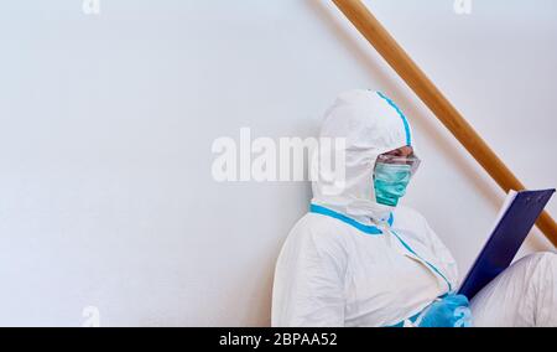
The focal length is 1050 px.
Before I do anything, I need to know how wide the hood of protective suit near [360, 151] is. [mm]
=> about 286 millimetres
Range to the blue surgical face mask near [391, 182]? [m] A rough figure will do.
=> about 2.39 metres
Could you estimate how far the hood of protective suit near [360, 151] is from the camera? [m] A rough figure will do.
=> about 2.36 metres
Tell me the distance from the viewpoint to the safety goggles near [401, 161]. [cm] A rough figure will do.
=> about 242 centimetres
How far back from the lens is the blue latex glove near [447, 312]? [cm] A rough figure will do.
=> about 228 centimetres
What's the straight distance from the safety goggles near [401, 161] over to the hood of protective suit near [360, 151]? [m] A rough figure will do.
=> about 0.11 metres
